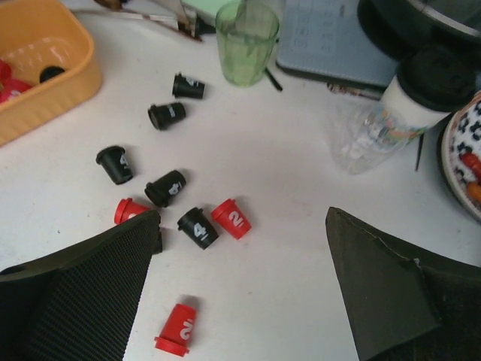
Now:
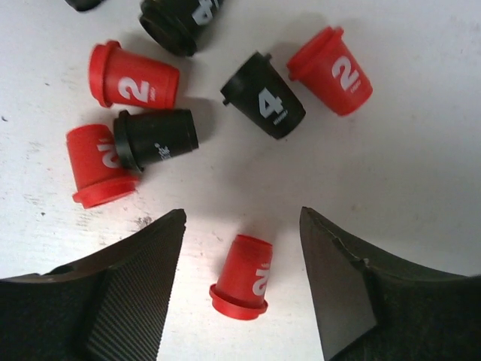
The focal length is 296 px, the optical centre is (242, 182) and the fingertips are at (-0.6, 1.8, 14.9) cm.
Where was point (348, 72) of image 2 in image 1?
[237, 218]
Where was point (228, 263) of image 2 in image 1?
[169, 319]
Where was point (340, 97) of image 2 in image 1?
[234, 229]
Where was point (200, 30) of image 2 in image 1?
[171, 197]
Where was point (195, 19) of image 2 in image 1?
[170, 192]
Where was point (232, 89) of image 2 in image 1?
[182, 221]
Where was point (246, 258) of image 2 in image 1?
[180, 316]
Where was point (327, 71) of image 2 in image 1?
[227, 217]
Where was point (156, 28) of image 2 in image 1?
[151, 194]
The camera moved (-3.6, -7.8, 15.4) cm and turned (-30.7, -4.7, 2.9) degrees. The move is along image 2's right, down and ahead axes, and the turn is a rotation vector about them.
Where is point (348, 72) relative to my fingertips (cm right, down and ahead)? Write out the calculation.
Same point in image 1: (237, 218)
Lens distortion: small
Corrected for the turn = (237, 218) rotated by (30.7, 4.7, -2.9) degrees = (260, 51)
Disparity in x = 260 - 348 = -88 px
Pixels from centre = 260 - 242 = 18 px
Depth = (focal length * move right - pixels from centre * move ahead) / disparity = (296 * (-3.6) - 18 * 15.4) / (-88) = (-1065.6 - 277.2) / (-88) = -1342.8 / (-88) = 15.3 cm
Right of the camera = (x - centre x) * depth / focal length = (348 - 242) * 15.3 / 296 = 5.5 cm
Down from the camera = (y - centre y) * depth / focal length = (72 - 182) * 15.3 / 296 = -5.7 cm
From the fingertips = (right, down, depth) - fingertips = (5.5, -5.7, 15.3) - (-0.6, 1.8, 14.9) = (6.1, -7.5, 0.4) cm
Between the fingers? no
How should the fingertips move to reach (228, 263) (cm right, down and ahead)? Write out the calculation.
Same point in image 1: (169, 319)
Lens distortion: small
Corrected for the turn = (169, 319) rotated by (30.7, 4.7, -2.9) degrees = (203, 153)
Disparity in y = 153 - 263 = -110 px
Pixels from centre = 153 - 182 = -29 px
Depth = (focal length * move down - pixels from centre * move ahead) / disparity = (296 * (-7.8) - (-29) * 15.4) / (-110) = (-2308.8 - (-446.6)) / (-110) = -1862.2 / (-110) = 16.9 cm
Right of the camera = (x - centre x) * depth / focal length = (228 - 242) * 16.9 / 296 = -0.8 cm
Down from the camera = (y - centre y) * depth / focal length = (263 - 182) * 16.9 / 296 = 4.6 cm
From the fingertips = (right, down, depth) - fingertips = (-0.8, 4.6, 16.9) - (-0.6, 1.8, 14.9) = (-0.2, 2.8, 2.0) cm
Between the fingers? no
